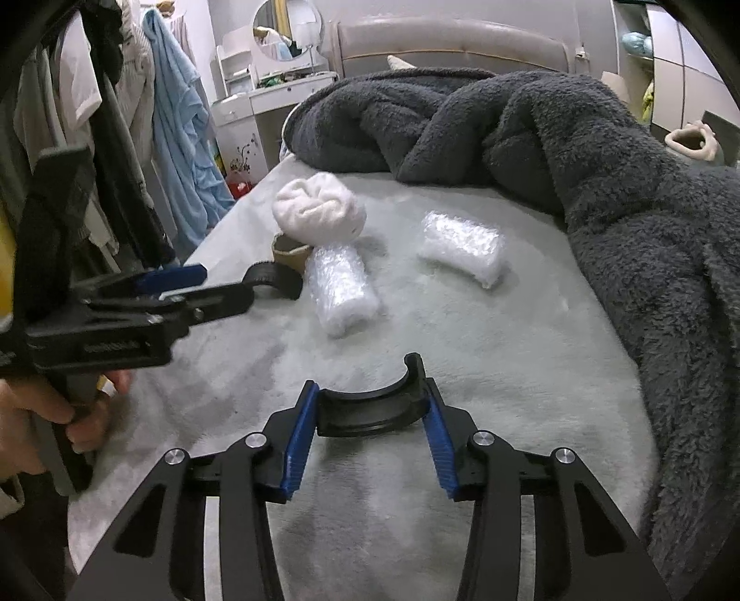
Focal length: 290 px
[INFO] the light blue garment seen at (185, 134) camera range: 77 cm
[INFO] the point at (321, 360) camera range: 16 cm
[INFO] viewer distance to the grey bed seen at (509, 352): 14 cm
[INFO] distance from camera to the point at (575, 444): 10 cm
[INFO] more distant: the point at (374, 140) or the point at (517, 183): The point at (374, 140)
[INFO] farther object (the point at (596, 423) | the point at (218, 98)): The point at (218, 98)
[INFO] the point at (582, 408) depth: 11 cm
